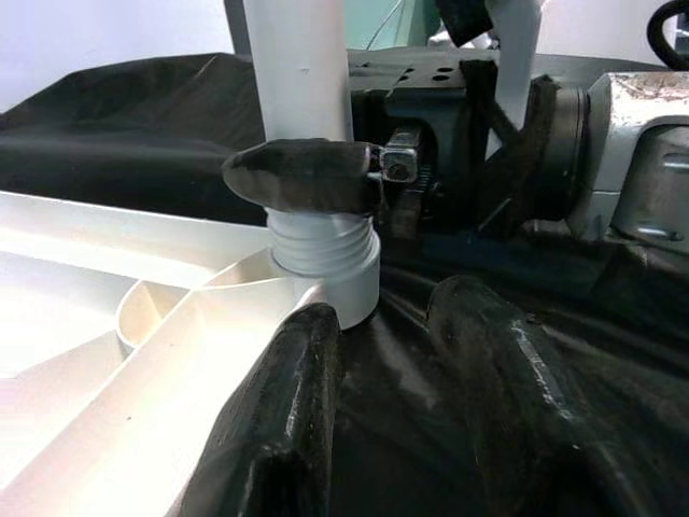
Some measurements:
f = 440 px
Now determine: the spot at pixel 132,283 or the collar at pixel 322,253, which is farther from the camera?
spot at pixel 132,283

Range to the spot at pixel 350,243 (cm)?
17.4

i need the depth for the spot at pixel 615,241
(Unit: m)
0.145

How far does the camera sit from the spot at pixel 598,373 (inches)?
7.0

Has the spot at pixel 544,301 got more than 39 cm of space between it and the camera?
no

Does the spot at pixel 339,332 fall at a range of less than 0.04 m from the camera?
no

